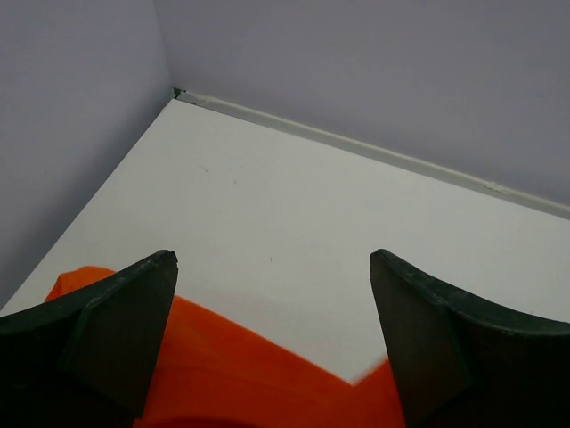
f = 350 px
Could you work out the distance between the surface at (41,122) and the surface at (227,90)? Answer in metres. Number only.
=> 0.315
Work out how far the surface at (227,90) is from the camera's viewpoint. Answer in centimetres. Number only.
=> 64.5
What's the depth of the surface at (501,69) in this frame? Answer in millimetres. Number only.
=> 463
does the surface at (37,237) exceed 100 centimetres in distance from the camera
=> No
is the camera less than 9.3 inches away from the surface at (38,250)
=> No
